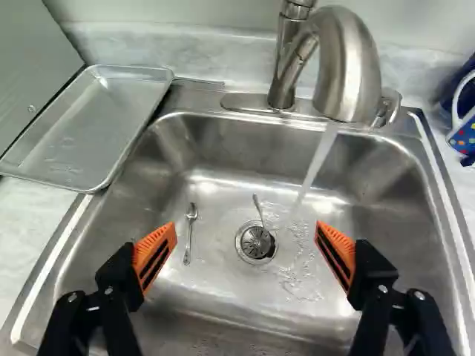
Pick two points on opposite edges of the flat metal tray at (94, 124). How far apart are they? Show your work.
Actual span ≈ 32.2 cm
Edge pixels: (44, 182), (145, 67)
Span in the image = √((145 - 44)² + (182 - 67)²) = 153 px
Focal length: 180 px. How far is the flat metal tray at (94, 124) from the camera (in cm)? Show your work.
Depth = focal length · actual span / span in the image = 180 · 32.2 / 153 = 37.9 cm
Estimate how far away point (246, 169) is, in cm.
49.6
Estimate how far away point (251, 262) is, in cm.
45.1
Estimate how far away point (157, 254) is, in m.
0.148
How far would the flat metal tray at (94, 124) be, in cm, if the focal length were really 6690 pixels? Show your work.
Depth = focal length · actual span / span in the image = 6690 · 32.2 / 153 = 1408.0 cm
